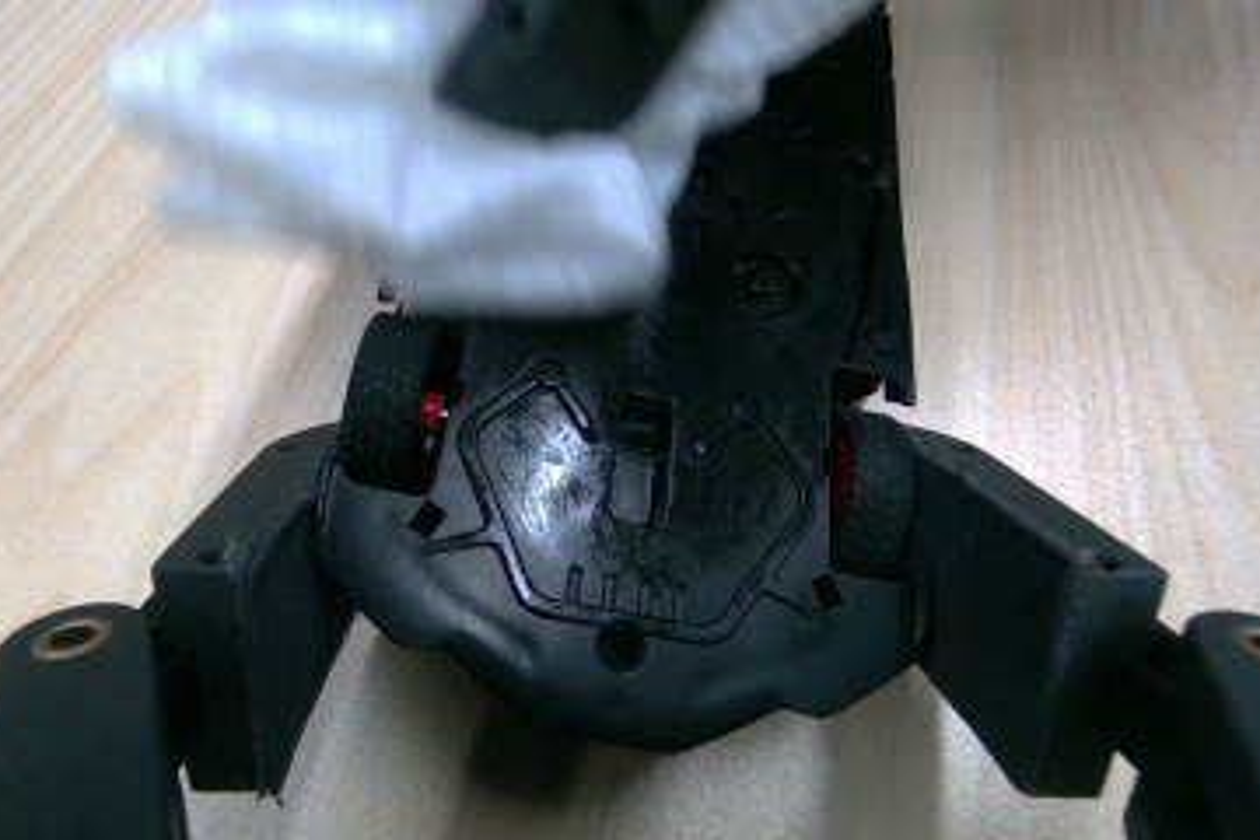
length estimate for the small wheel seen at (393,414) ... 19 mm
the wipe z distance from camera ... 81 mm
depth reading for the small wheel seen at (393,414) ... 79 mm
